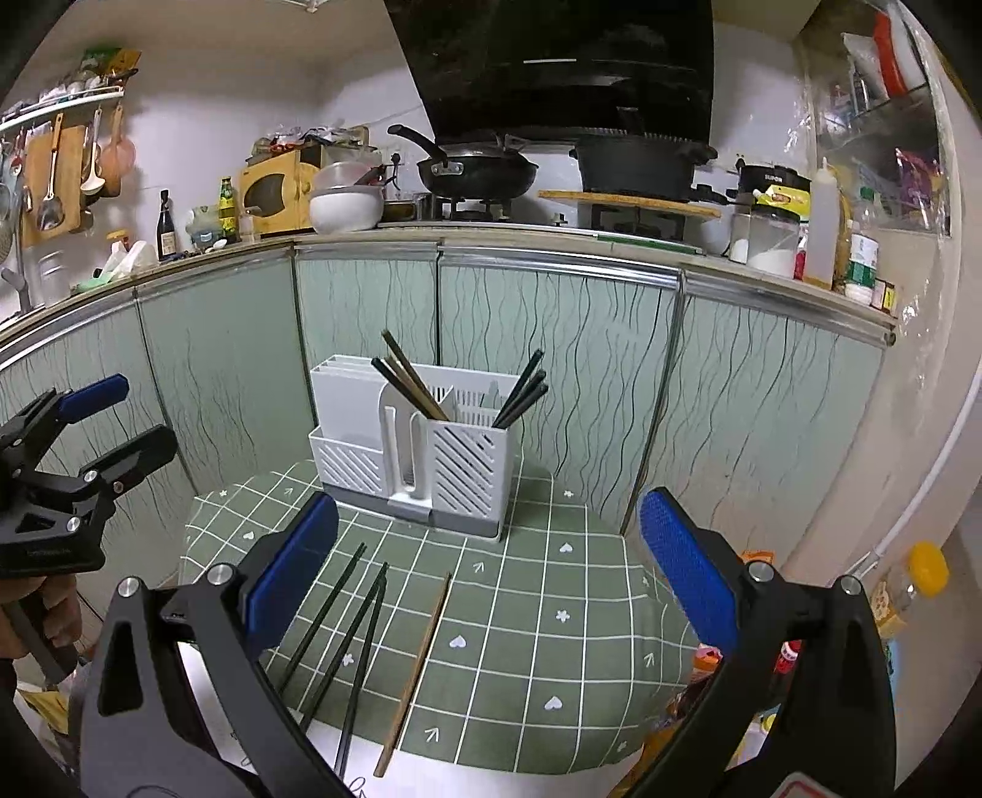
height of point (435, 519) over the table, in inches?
Relative to the table, the height of point (435, 519) is 0.8 inches.
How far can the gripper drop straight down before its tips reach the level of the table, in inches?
To bring its tips level with the table, the hand must descend 10.3 inches.
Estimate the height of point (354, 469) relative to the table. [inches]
Point (354, 469) is 2.9 inches above the table.
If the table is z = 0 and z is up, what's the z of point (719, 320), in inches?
Point (719, 320) is 9.4 inches above the table.
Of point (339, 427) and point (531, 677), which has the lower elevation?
Of point (339, 427) and point (531, 677), point (531, 677) is lower.
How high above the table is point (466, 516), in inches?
Point (466, 516) is 1.5 inches above the table.
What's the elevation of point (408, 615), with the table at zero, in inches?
Measured up from the table, point (408, 615) is at 0.0 inches.
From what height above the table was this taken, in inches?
The lens's height over the table is 13.9 inches.
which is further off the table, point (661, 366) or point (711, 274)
Of point (661, 366) and point (711, 274), point (711, 274) is higher.
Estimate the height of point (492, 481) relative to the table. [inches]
Relative to the table, the height of point (492, 481) is 3.8 inches.
